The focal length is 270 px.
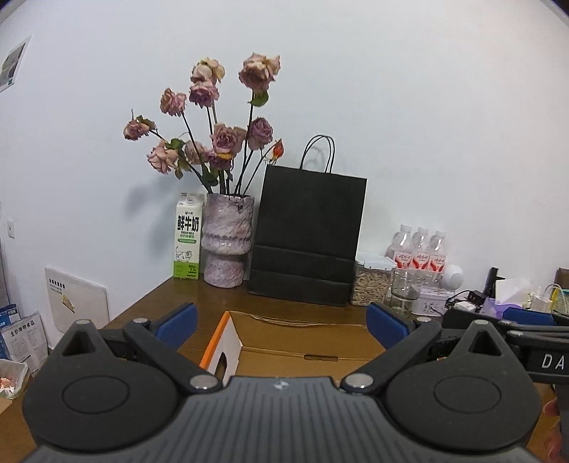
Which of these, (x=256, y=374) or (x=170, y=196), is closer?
(x=256, y=374)

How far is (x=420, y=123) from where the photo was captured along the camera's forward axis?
688mm

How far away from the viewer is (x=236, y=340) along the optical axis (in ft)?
1.344

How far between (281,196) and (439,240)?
1.653ft

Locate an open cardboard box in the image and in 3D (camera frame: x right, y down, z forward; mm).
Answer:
(306, 335), at (40, 161, 423)

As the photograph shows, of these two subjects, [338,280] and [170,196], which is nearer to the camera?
[338,280]

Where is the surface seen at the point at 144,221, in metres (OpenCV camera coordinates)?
(-0.460, -0.056, 0.803)

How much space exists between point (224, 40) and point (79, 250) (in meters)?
0.961

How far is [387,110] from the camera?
2.267 ft

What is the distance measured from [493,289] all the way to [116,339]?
3.453 ft

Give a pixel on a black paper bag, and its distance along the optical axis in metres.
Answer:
(308, 239), 0.661 metres

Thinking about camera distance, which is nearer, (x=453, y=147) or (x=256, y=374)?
(x=256, y=374)

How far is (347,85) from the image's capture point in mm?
688

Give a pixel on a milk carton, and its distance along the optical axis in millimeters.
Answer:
[187,240], 696 millimeters

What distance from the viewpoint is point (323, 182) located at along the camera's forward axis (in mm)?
641

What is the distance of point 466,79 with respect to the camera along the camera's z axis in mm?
637

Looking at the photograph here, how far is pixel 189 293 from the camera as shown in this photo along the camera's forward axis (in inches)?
24.63

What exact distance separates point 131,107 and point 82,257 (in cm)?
61.4

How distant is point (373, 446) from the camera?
3.7cm

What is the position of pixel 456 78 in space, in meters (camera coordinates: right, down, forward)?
(0.601, -0.550, 0.642)
